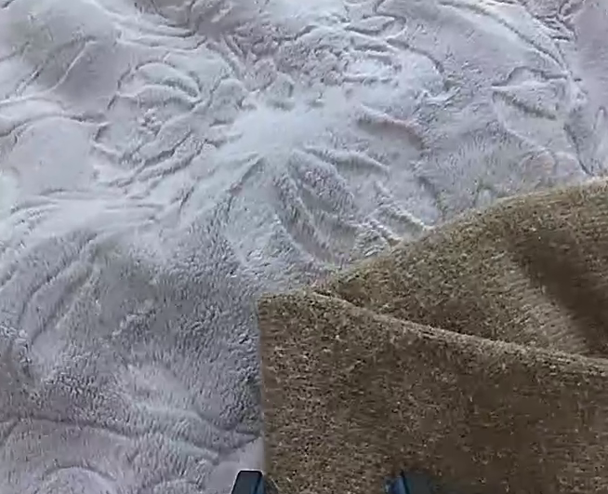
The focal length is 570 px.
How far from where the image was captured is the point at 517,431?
10.3 centimetres

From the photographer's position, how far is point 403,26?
0.620 feet

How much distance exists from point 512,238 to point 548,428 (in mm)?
45

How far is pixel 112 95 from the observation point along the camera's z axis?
180mm

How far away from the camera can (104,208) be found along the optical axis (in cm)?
15.4

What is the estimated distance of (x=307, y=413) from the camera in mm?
111

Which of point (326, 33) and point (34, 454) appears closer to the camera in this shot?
point (34, 454)

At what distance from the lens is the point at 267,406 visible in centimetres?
11.5

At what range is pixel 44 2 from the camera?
0.211 meters

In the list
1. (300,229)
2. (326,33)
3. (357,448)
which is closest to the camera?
(357,448)

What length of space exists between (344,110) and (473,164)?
0.041m

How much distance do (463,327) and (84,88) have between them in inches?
5.75

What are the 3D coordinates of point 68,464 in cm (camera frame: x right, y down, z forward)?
(-5.6, 4.9, 11.9)

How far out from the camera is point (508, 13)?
7.61 inches

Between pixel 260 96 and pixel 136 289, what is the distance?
73mm

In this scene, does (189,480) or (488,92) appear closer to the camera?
(189,480)

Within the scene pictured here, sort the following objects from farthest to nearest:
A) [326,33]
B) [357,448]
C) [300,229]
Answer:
[326,33]
[300,229]
[357,448]

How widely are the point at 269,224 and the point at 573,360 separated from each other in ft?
0.268

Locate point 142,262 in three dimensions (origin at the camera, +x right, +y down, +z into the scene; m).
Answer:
(-0.041, 0.003, 0.144)

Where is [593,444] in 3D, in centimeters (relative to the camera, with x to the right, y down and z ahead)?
(5.9, 3.8, 10.1)

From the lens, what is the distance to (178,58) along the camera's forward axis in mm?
187

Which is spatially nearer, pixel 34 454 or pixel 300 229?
pixel 34 454
